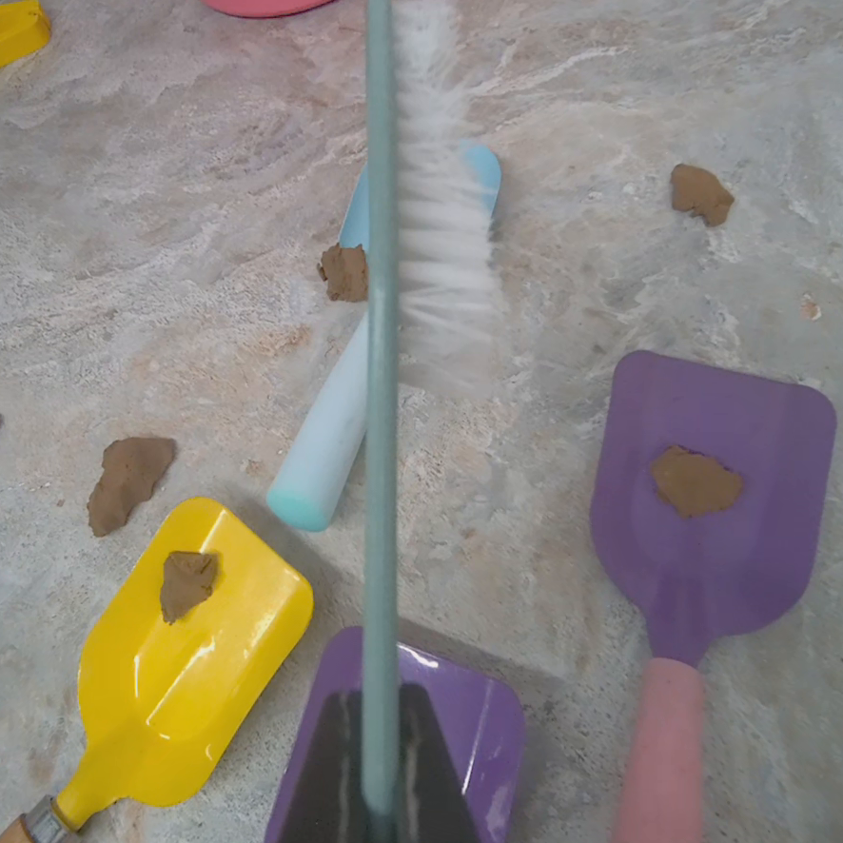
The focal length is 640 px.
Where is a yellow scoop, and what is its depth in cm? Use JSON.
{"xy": [173, 682], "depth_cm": 22.7}
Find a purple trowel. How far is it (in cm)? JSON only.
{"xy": [713, 575], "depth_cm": 21.5}
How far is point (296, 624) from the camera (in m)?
0.22
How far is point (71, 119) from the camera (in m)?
0.43
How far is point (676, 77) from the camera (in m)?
0.35
